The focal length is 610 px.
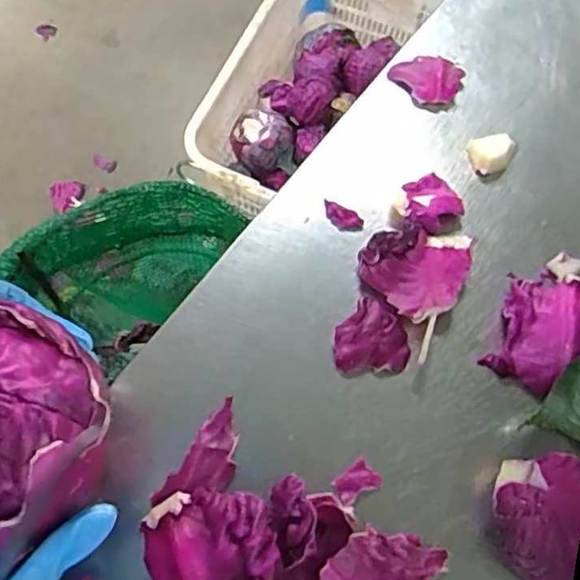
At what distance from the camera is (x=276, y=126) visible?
3.980 ft

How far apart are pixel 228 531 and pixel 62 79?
1388mm

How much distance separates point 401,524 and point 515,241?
0.719 feet

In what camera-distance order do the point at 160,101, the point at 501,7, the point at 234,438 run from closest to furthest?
the point at 234,438
the point at 501,7
the point at 160,101

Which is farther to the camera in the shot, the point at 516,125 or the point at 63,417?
the point at 516,125

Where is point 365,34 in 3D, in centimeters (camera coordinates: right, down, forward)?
(17.3, -58.5, 140.0)

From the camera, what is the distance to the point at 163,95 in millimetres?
1451

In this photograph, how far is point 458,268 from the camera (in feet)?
1.400

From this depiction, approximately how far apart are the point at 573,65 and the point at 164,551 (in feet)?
1.593

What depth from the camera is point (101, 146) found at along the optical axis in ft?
4.536

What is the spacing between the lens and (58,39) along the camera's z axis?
1.517 metres

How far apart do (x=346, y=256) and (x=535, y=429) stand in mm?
173

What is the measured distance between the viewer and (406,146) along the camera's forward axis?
1.563ft

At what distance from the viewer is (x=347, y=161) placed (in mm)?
468

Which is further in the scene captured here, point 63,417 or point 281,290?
point 281,290

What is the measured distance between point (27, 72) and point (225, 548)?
56.40 inches

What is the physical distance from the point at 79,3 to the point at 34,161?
1.643 ft

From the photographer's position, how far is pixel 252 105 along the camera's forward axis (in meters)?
1.276

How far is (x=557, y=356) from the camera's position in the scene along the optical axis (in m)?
0.405

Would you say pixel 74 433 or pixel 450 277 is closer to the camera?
pixel 74 433

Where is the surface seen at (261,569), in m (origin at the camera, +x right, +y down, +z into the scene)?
(-0.016, 0.160, 0.347)

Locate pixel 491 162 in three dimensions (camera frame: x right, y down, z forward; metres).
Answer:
(0.154, -0.097, 0.467)

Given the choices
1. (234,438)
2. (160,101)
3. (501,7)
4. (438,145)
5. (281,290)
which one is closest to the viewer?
(234,438)
